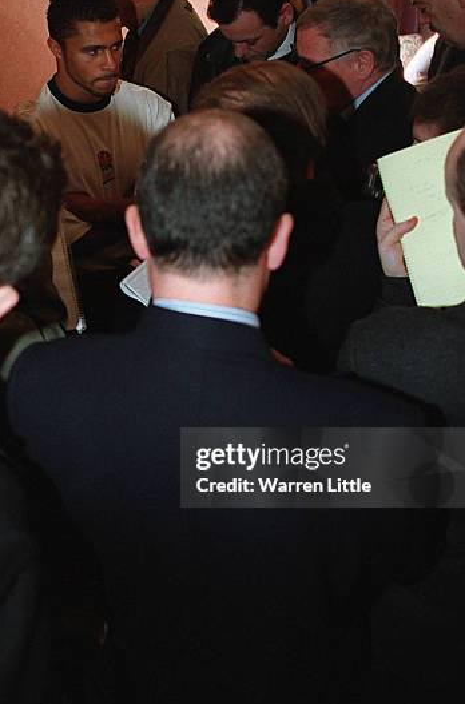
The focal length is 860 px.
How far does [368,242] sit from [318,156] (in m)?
0.17

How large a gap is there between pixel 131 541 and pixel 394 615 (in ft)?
1.40

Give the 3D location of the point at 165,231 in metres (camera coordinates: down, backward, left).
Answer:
(-0.13, -0.92, 0.07)

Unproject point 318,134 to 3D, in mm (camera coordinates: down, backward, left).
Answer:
(-353, -1387, -139)

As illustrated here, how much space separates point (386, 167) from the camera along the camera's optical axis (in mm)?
1347

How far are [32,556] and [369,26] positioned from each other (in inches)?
67.8

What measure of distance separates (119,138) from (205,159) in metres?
1.66

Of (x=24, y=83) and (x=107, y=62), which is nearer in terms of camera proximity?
(x=107, y=62)

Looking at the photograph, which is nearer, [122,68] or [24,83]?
[122,68]

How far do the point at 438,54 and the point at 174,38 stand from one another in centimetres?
98

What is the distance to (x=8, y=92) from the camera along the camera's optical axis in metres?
4.11

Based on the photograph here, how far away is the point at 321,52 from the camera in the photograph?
212cm

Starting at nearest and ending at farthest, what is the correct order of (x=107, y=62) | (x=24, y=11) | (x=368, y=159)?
(x=368, y=159) < (x=107, y=62) < (x=24, y=11)

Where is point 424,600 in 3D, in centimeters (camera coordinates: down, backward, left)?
(34, -119, -26)

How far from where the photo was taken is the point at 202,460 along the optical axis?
0.93 meters

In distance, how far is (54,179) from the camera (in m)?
0.90

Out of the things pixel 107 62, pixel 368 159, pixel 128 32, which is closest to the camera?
pixel 368 159

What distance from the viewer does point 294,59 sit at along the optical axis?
2559 millimetres

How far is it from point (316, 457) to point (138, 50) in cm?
254

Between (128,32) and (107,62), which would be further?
(128,32)

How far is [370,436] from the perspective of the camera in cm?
93

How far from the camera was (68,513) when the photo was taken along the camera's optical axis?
3.40ft

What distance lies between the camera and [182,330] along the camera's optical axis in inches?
35.7
